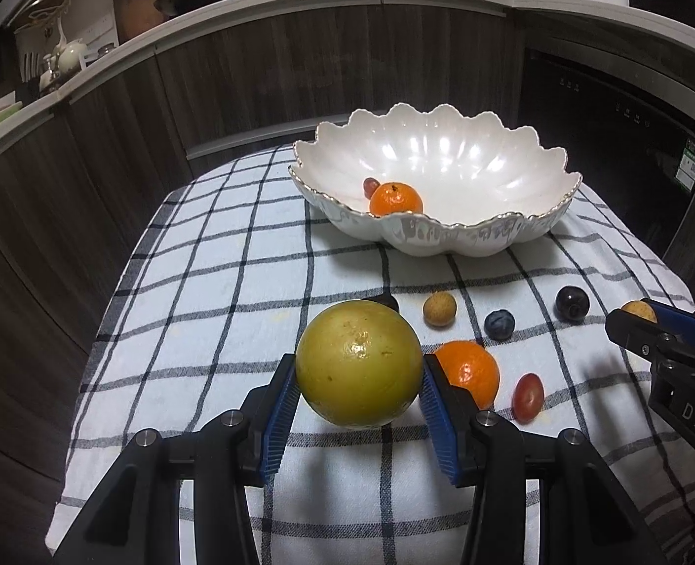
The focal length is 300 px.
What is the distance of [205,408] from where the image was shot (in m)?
0.17

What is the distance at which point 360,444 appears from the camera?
0.493ft

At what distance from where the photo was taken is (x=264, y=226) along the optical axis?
0.30m

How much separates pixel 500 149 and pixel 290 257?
0.28 meters

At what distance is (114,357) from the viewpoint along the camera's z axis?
0.20 meters

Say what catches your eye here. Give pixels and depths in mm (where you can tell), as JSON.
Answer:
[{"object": "yellow-green round fruit", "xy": [359, 364], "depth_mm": 90}, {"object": "red grape", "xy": [370, 186]}, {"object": "checked cloth", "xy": [213, 293], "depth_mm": 243}]

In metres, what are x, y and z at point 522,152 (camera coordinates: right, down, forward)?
(0.206, -0.155, 0.291)

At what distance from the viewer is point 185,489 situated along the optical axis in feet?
0.43

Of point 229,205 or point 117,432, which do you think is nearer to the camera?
point 117,432

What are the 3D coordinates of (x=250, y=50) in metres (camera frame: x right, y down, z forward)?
(-0.248, -0.574, 0.563)

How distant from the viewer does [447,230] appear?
182 millimetres

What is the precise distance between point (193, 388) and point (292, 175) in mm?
183

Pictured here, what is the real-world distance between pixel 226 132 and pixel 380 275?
0.72 m

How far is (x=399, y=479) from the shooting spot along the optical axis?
133 mm

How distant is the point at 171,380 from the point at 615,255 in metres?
0.39

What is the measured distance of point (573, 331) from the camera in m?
0.18

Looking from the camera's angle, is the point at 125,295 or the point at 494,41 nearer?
the point at 125,295

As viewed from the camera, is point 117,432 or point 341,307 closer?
point 341,307
